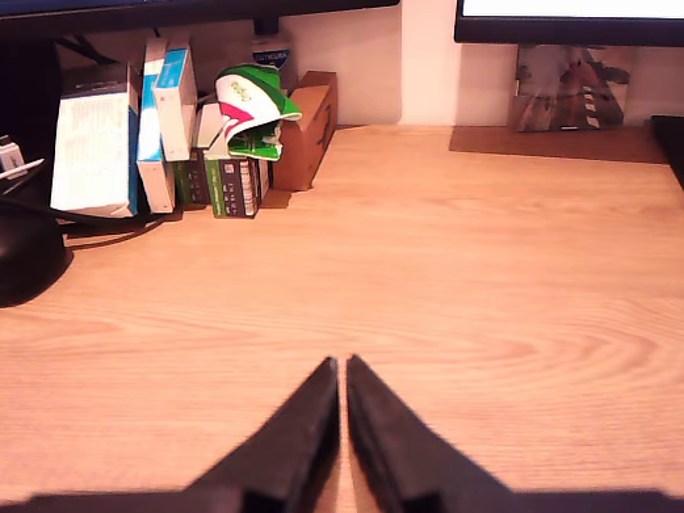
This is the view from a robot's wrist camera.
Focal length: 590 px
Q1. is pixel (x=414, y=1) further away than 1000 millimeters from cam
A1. no

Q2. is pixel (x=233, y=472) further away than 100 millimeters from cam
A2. no

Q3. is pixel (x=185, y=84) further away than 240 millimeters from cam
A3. yes

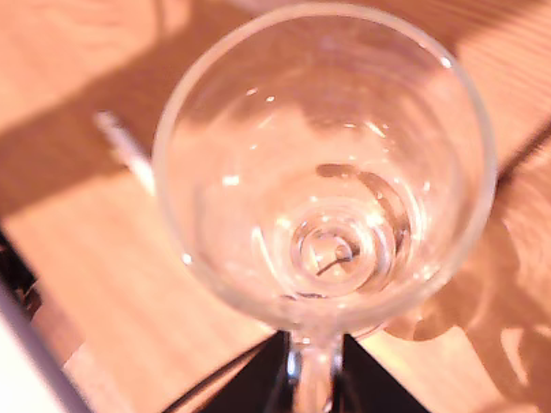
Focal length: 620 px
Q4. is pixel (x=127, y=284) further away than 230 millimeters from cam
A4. yes

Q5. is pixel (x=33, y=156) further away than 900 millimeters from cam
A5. no

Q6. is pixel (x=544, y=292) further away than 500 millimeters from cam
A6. no

